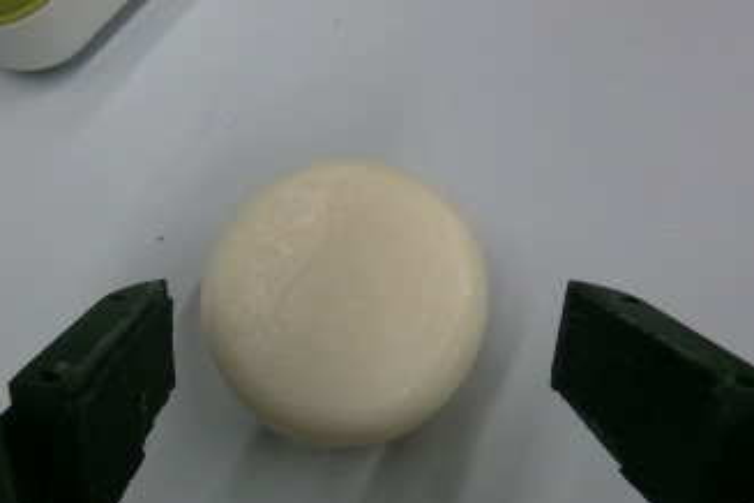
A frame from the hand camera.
Question: Am I right that the round soap is wider than 2 inches?
(A) No
(B) Yes
Answer: B

Question: the depth at the round soap?
(A) 2 inches
(B) 8 inches
(C) 4 inches
Answer: C

